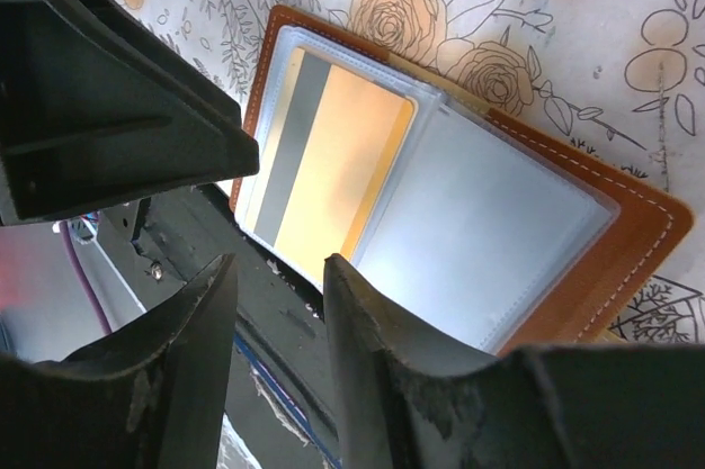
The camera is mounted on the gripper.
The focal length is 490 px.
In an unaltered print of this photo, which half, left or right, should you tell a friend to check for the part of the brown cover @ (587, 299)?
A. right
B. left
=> A
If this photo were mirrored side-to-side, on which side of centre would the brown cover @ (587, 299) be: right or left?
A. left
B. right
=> A
